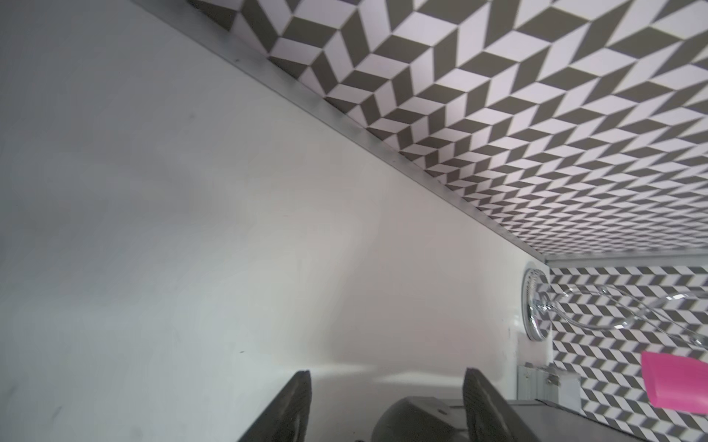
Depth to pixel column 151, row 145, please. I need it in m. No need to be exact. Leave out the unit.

0.13

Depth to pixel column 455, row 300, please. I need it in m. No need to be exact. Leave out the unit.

0.36

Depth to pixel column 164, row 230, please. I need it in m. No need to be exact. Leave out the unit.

0.13

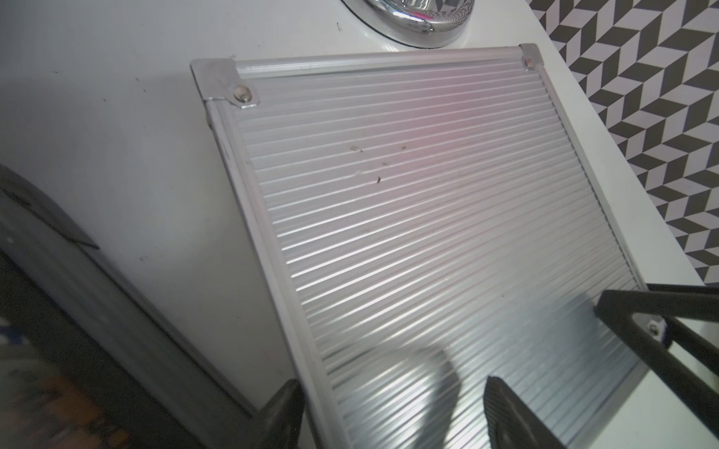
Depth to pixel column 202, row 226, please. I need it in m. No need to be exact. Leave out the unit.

0.14

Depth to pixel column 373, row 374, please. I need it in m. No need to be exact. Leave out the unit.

0.09

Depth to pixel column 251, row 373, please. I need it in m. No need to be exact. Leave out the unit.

0.13

